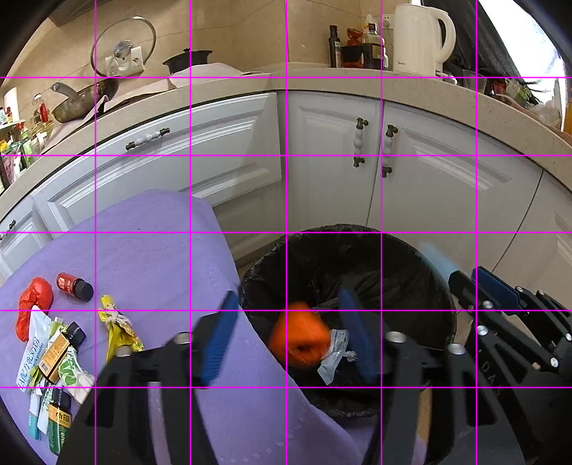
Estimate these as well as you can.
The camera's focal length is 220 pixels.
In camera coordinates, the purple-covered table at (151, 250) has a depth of 0.208 meters.
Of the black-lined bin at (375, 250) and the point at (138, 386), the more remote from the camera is the black-lined bin at (375, 250).
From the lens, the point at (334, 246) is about 0.352 meters away.
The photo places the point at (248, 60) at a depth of 0.776 meters.
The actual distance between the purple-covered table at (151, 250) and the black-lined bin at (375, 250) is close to 0.317 meters.
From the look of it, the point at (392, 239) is 0.311 meters from the camera.
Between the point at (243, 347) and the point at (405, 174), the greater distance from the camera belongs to the point at (405, 174).
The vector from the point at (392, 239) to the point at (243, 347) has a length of 0.270 meters.
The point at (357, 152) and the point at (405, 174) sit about 0.119 meters from each other.
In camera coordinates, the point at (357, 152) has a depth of 0.449 meters.
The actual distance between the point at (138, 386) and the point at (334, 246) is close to 0.330 meters.
